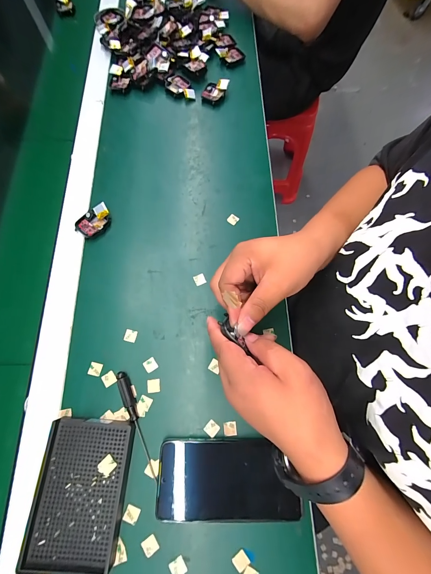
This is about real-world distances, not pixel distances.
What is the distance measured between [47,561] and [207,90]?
2.318 ft

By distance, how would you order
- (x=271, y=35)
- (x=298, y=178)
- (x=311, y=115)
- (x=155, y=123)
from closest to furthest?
(x=155, y=123), (x=271, y=35), (x=311, y=115), (x=298, y=178)

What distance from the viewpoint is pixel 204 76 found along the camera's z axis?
49.8 centimetres

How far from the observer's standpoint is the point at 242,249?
0.869 ft

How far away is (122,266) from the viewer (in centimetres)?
37.3

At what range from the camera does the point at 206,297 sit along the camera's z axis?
0.369 meters

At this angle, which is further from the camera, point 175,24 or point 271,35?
point 271,35

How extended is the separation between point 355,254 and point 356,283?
0.034 m

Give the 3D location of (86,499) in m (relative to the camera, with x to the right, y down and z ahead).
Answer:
(-0.141, 0.232, 0.278)

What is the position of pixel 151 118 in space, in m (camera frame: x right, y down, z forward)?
(-0.116, -0.308, 0.467)

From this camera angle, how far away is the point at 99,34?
51.3cm

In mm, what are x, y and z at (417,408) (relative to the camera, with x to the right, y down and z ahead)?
(147, 89, 186)

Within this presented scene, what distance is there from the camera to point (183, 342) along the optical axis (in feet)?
1.137

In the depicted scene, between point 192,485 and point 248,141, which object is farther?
point 248,141

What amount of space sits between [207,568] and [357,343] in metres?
0.290

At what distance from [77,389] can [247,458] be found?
0.742 feet

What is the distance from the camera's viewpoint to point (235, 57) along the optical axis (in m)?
0.520

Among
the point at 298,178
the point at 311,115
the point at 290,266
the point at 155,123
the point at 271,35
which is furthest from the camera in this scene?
the point at 298,178

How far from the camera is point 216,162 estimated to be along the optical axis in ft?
1.465

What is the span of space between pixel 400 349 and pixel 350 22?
825mm

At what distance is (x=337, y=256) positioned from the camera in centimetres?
30.4

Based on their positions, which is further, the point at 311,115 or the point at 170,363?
the point at 311,115

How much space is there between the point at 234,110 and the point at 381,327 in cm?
46.8
